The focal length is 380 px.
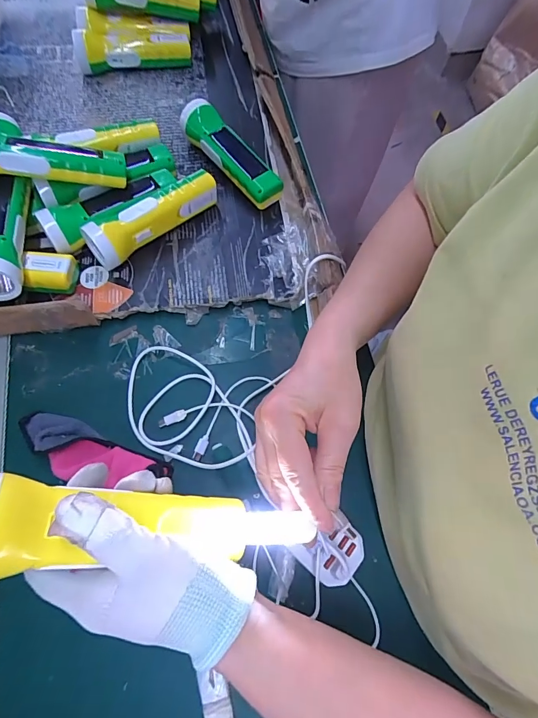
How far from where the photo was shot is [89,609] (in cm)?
20.9

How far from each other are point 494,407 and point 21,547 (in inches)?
10.62

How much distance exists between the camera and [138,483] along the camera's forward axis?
0.250m

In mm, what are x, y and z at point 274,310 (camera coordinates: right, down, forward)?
(6, -58, 458)

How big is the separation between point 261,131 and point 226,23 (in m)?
0.242

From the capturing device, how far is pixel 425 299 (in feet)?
0.902

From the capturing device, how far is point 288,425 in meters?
0.257

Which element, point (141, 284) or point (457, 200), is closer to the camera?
point (457, 200)

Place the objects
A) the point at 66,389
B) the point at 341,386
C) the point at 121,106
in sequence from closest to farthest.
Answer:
the point at 341,386 → the point at 66,389 → the point at 121,106

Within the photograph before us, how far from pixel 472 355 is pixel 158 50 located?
2.140 feet

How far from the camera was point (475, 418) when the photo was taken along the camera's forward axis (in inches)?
9.11

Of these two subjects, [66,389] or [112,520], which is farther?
[66,389]

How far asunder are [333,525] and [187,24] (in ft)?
2.405

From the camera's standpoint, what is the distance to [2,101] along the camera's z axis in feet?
1.874

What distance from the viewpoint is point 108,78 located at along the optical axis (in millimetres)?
585

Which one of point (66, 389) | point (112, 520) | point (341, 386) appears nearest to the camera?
point (112, 520)

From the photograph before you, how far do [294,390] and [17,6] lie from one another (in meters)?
0.861

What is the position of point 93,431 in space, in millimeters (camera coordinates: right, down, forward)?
(-178, 73, 389)

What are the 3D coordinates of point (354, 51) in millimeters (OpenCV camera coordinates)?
(125, -453, 567)

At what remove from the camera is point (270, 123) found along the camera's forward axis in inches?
21.36

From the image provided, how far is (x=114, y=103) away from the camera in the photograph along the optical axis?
573 mm

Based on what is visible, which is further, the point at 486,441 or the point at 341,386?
the point at 341,386

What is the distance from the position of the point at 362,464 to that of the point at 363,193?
86.0cm
